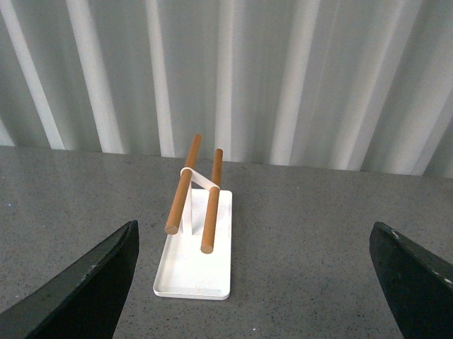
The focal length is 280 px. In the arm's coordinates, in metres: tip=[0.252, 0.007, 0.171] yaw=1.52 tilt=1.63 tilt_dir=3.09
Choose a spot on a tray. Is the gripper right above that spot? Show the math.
Tray: pixel (195, 271)
Spot straight below the gripper: below the image
Error right in the image ≈ -0.048 m
Error up in the image ≈ 0.231 m
Image right, in the arm's axes = (cos(yaw), sin(yaw)) = (cos(1.52), sin(1.52)) = (0.051, 0.999)
Image up, in the arm's axes = (-sin(yaw), cos(yaw)) = (-0.999, 0.051)
Move = error right × image right + error up × image up = -0.048 × (0.051, 0.999) + 0.231 × (-0.999, 0.051) = (-0.233, -0.036) m
Goal = tip + move = (0.252, 0.007) + (-0.233, -0.036) = (0.019, -0.029) m
Length of the move = √((-0.233)² + (-0.036)²) = 0.236 m
Lined up (within 0.02 m)? 0.236 ≥ 0.02, so no
